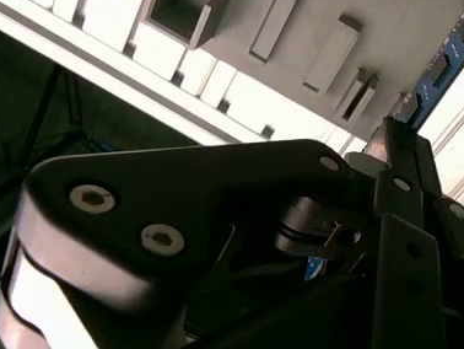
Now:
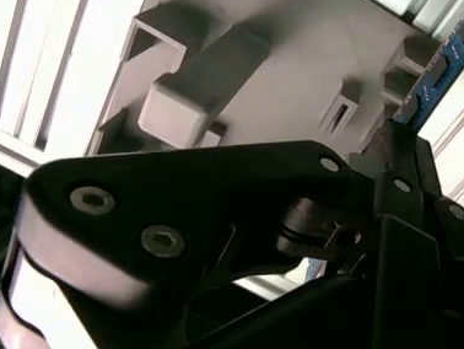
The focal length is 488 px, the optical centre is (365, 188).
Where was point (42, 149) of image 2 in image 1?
[79, 27]
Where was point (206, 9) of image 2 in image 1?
out of view
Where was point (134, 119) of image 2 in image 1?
out of view
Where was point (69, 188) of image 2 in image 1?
on the gripper
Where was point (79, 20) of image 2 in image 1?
out of view
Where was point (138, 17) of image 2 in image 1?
out of view
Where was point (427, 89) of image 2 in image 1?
moved
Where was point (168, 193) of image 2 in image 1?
on the gripper
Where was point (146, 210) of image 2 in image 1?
on the gripper
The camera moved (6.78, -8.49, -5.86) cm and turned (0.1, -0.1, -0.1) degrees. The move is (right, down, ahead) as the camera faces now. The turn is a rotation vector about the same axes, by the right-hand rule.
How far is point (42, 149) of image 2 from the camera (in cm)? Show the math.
In image 1: (79, 27)
Lens distortion: small
Corrected for the turn = (79, 27) rotated by (-0.1, 0.1, 0.1) degrees = (81, 28)
Disparity in y = 28 - 149 = -121 px
Pixels from centre = 28 - 188 = -160 px
Depth = (focal length * move down - pixels from centre * move ahead) / disparity = (488 * (-8.49) - (-160) * (-5.86)) / (-121) = (-4143.12 - 937.6) / (-121) = -5080.72 / (-121) = 42.0 cm
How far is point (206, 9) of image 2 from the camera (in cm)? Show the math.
In image 1: out of view, so can't triangulate
Estimated depth ~ 33.6 cm
